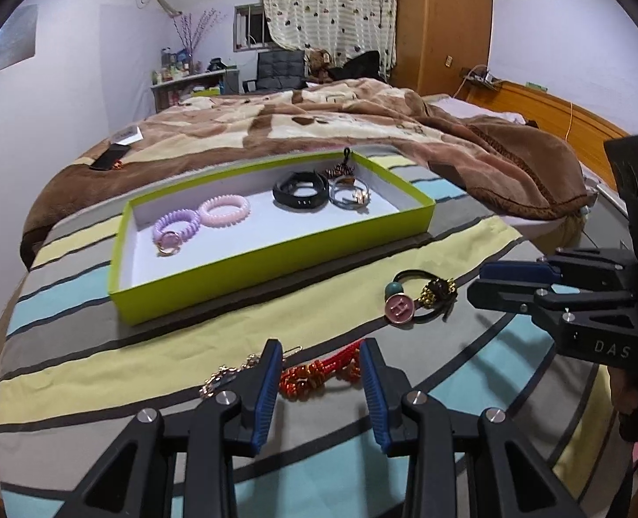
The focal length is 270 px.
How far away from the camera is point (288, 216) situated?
0.26 metres

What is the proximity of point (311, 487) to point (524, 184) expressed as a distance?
0.81 meters

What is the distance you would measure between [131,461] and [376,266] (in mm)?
195

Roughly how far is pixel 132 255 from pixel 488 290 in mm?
281

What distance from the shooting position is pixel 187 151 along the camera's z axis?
2.040 feet

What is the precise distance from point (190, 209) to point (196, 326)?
15.9cm

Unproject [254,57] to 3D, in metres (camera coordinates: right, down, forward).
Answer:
(-0.615, -1.959, 2.007)

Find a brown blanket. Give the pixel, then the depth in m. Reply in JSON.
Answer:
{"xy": [324, 121], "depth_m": 0.784}

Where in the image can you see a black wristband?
[299, 189]

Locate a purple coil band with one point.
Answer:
[175, 228]

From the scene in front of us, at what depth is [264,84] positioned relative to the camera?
6.777 feet

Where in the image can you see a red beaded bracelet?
(324,370)

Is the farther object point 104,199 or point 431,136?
point 431,136

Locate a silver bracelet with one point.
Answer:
[350, 195]

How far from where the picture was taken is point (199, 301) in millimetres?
171

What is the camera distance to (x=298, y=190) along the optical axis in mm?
302

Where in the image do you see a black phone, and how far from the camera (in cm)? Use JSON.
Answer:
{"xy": [109, 156], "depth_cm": 58.6}

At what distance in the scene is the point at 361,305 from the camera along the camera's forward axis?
0.583 feet

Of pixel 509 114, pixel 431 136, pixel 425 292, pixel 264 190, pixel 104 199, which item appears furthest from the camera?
pixel 509 114

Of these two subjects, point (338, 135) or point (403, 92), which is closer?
point (338, 135)

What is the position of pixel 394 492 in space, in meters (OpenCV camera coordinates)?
(0.036, 0.110, 0.088)

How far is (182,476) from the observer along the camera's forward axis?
0.287ft

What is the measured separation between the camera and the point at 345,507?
8.3cm
